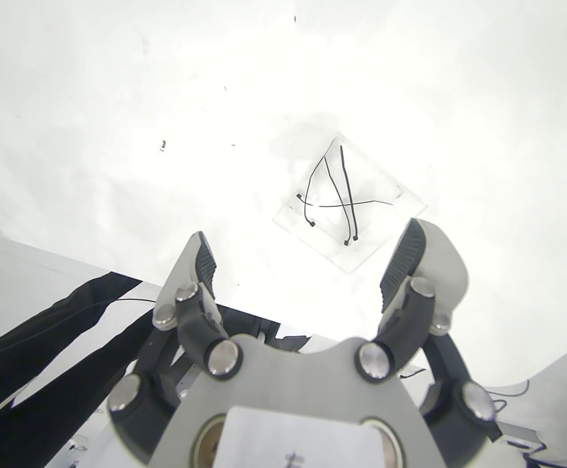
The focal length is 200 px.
1. Identify the one closer to the camera: point (480, 139) or point (84, 188). Use a full sentence.
Between point (480, 139) and point (84, 188), the one more in the foreground is point (480, 139).
2. Compute the norm of the vector from point (480, 139) to point (84, 188). [inches] Round it. Use a full sentence.
Point (480, 139) and point (84, 188) are 17 in apart.
3. Could you check which is nearer to the camera, point (274, 173) or point (254, 257)? Use a full sentence.
Looking at point (274, 173) and point (254, 257), the camera sits closer to point (274, 173).
4. Point (301, 169) — depth? [inches] Round it. Use a full sentence.
Measured from the camera, point (301, 169) is 8 in away.
5. What distance separates point (315, 161) from the camera? [inches] Round it. Use a full sentence.
The z-distance from the camera to point (315, 161) is 8 in.
6. What's the depth to point (218, 87)? [inches] Round it. Use a full sentence.
The depth of point (218, 87) is 7 in.
